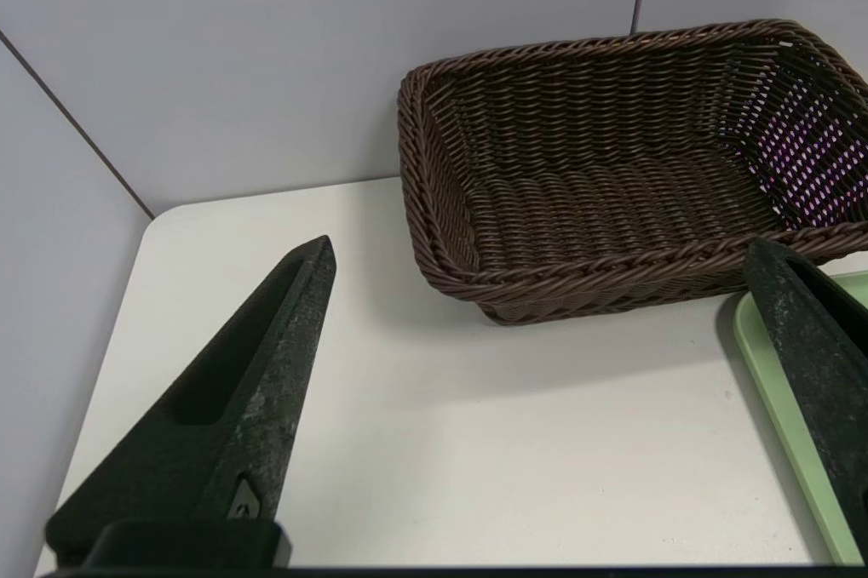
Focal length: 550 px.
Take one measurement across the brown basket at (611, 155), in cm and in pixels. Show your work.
Physical size ≈ 18.8 cm
Edge pixels: (654, 33), (686, 299)
Apparent size = √((686 − 654)² + (299 − 33)²) = 268 px
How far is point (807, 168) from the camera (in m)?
0.385
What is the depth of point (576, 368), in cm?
35.5
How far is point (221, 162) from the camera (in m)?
0.434
